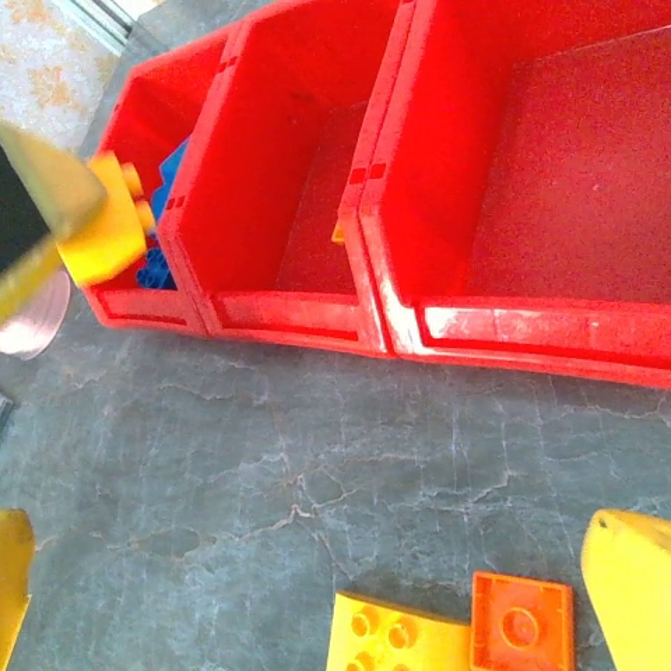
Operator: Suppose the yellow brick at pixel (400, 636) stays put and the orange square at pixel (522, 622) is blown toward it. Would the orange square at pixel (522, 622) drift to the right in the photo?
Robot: no
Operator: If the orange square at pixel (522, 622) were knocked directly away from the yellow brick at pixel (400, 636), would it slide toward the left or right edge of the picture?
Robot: right
